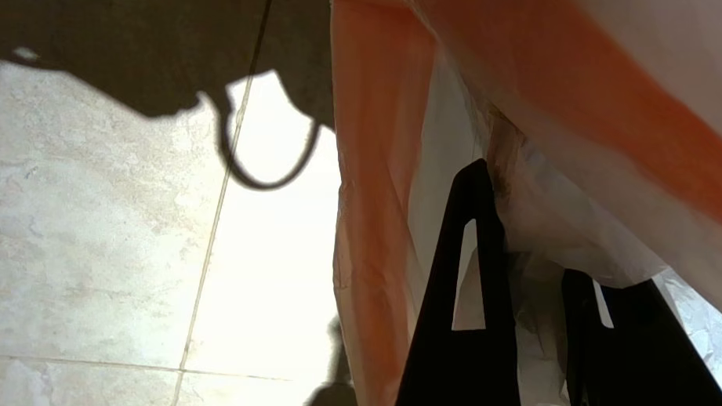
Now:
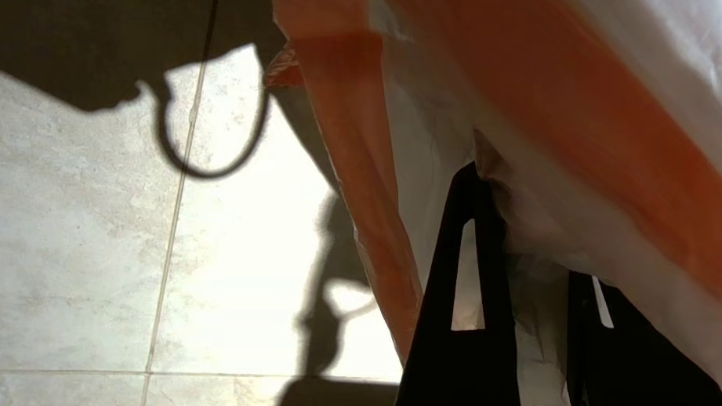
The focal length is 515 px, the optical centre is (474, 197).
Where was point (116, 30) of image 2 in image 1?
[172, 31]
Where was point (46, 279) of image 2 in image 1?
[92, 272]
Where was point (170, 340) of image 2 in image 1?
[205, 339]
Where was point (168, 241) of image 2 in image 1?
[209, 241]
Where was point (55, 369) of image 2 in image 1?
[94, 361]
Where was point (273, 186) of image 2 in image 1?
[314, 190]
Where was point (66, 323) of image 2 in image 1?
[107, 316]
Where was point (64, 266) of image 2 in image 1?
[109, 259]
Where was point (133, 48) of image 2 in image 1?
[187, 48]
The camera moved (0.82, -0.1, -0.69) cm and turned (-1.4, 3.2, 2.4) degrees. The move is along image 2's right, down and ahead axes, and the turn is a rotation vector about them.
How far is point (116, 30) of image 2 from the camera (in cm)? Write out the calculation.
Same point in image 1: (172, 31)
Lens distortion: small
Without the rotation = (172, 31) rotated by (1.4, -3.2, -2.4) degrees = (122, 25)
Disparity in x = 122 − 116 = 6 px, too small to triangulate
Estimated depth ≈ 30.5 cm
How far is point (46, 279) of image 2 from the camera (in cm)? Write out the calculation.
Same point in image 1: (92, 272)
Lens distortion: small
Without the rotation = (92, 272) rotated by (1.4, -3.2, -2.4) degrees = (50, 279)
Disparity in x = 50 − 46 = 4 px, too small to triangulate
Estimated depth ≈ 34.4 cm
